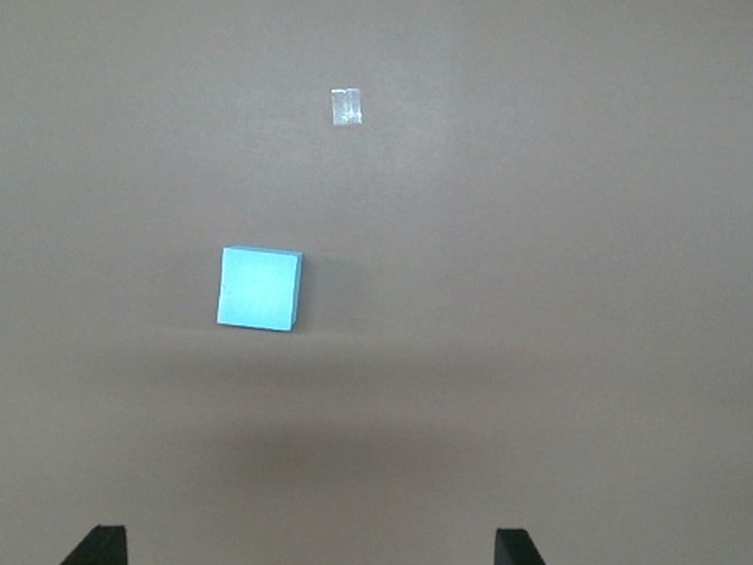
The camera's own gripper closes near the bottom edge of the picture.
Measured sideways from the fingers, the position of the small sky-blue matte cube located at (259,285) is 2.5 inches to the left.
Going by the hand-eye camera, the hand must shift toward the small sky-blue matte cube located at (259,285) up.
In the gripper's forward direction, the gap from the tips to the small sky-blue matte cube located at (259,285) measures 13.4 inches.
